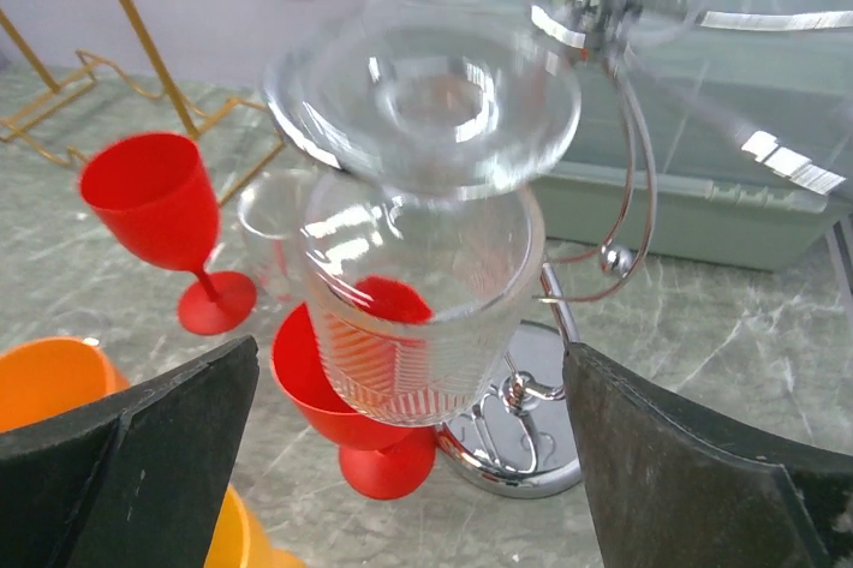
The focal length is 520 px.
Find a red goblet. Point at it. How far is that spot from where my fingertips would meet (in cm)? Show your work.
Where the fingertips would meet: at (407, 351), depth ≈ 14.9 cm
Red goblet: at (143, 180), depth ≈ 40.4 cm
Ahead = object depth − fingertip depth = 40.4 − 14.9 = 25.5 cm
Right of the fingertips ≈ -21.6 cm
Down from the fingertips ≈ -10.1 cm
Distance = √(ahead² + right² + down²) = √(25.5² + (-21.6)² + (-10.1)²) = 34.9 cm
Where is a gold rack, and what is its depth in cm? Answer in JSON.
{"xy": [9, 129], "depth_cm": 68.6}
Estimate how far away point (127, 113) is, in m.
0.694
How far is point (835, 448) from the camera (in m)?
0.394
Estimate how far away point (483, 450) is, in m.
0.399
